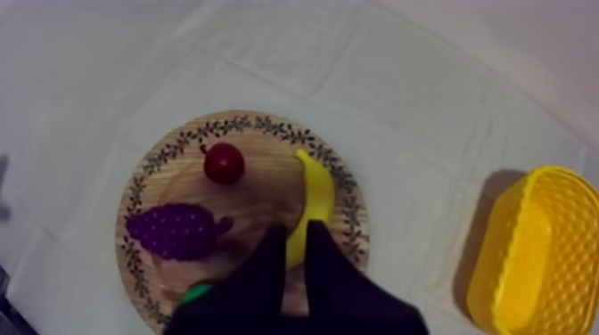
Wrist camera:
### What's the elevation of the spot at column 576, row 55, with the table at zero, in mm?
90 millimetres

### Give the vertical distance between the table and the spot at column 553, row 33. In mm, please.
91 millimetres

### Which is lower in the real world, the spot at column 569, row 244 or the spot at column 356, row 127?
the spot at column 356, row 127

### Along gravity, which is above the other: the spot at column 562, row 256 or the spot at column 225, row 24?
the spot at column 562, row 256

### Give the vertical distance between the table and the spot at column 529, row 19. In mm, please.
83 millimetres

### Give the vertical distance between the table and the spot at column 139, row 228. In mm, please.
36 millimetres

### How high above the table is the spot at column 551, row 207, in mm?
20 millimetres

